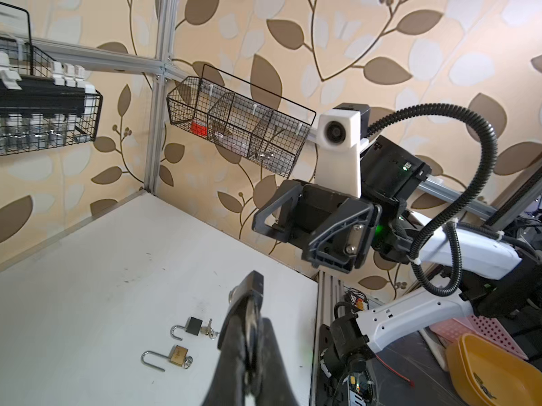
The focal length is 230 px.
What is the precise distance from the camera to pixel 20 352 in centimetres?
35.7

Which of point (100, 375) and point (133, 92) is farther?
point (133, 92)

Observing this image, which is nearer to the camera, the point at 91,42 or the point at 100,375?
the point at 100,375

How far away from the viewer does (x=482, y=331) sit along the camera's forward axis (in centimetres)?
86.2

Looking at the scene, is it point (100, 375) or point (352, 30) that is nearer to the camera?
point (100, 375)

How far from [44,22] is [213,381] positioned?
2.037ft

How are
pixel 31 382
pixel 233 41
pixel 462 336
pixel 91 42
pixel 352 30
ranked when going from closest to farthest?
1. pixel 31 382
2. pixel 91 42
3. pixel 352 30
4. pixel 233 41
5. pixel 462 336

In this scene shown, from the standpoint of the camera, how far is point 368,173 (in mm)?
296

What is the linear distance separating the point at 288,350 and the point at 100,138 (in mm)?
720

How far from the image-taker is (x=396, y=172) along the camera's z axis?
0.924 feet

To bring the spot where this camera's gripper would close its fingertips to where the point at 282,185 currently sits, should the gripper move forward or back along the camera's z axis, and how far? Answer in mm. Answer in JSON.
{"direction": "forward", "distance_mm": 155}

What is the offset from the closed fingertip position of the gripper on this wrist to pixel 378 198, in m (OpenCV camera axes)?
(0.140, -0.056, 0.200)

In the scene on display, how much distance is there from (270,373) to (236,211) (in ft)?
2.61

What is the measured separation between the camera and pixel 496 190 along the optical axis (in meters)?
0.63

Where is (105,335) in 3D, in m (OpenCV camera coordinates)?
(-0.333, 0.249, 0.427)

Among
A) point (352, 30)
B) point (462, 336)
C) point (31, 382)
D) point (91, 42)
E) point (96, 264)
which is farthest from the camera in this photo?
point (462, 336)

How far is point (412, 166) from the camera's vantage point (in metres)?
0.28

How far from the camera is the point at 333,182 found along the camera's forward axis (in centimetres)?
25.0

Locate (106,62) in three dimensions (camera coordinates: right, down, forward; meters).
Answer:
(-0.389, -0.311, 0.501)

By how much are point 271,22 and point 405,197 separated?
55.0cm

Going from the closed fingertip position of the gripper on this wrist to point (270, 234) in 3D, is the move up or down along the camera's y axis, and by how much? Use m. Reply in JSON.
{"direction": "up", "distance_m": 0.022}

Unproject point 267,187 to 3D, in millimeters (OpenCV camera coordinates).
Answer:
(-17, -49, 785)

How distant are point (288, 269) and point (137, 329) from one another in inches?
18.73

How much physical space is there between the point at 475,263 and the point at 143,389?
58.9 cm

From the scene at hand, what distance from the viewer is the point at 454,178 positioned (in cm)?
64.3

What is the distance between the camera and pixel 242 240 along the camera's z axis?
0.89 meters

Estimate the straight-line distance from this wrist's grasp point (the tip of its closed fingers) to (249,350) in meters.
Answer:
0.02
